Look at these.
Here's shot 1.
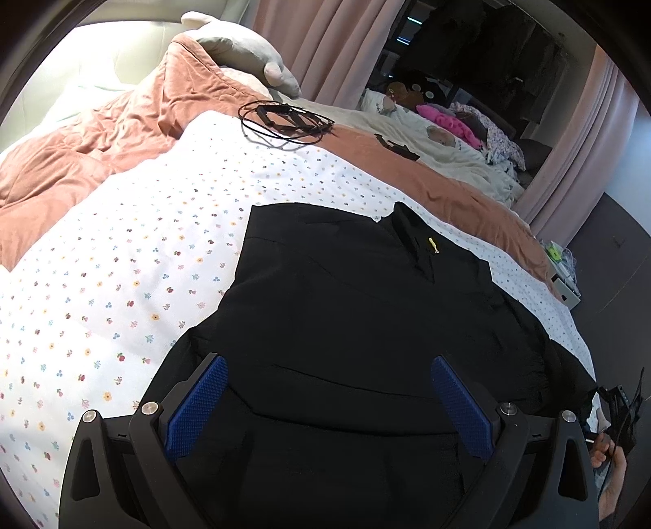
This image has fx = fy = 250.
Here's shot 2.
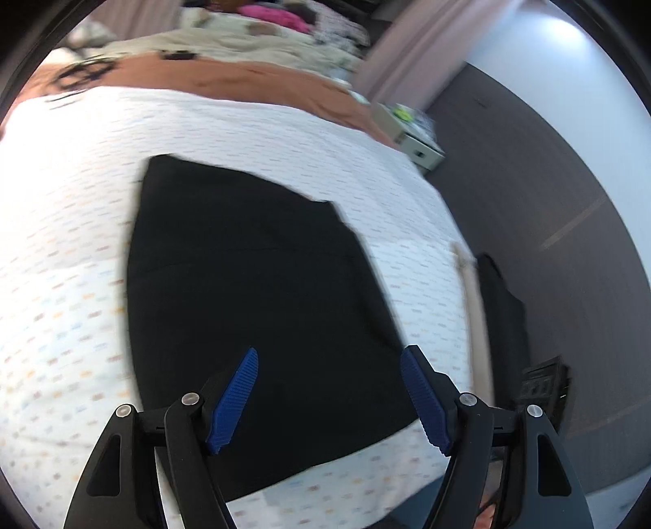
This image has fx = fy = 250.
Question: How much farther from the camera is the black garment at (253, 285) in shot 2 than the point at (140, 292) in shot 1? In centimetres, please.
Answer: 9.4 centimetres.

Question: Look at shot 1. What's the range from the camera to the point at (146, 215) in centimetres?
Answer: About 26.4 centimetres.

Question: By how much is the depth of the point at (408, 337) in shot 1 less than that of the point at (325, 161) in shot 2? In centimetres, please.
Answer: 27.7 centimetres.

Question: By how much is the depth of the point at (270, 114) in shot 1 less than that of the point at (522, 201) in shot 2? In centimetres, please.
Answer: 57.6 centimetres.

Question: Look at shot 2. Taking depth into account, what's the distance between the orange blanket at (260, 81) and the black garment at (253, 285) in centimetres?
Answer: About 59.7 centimetres.

